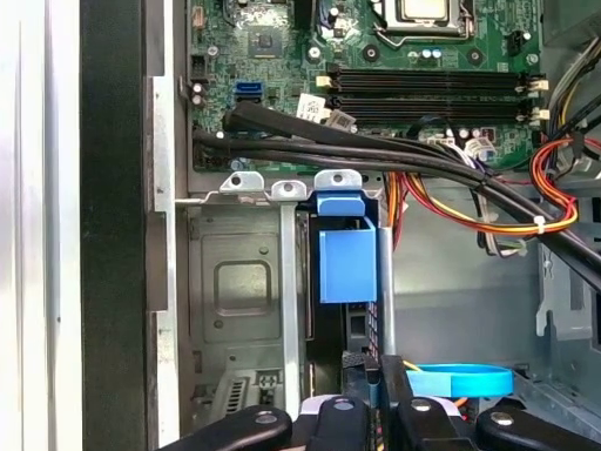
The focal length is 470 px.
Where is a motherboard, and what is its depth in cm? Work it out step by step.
Pixel: (385, 20)
Opposite edges: (190, 35), (538, 35)
Size in pixels = 538 - 190 = 348 px
Real size ≈ 24.4 cm
Depth = focal length × real size / size in pixels = 470 × 24.4 / 348 = 33.0 cm
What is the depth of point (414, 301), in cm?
33.1
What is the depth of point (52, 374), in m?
0.30
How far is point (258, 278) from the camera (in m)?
0.31
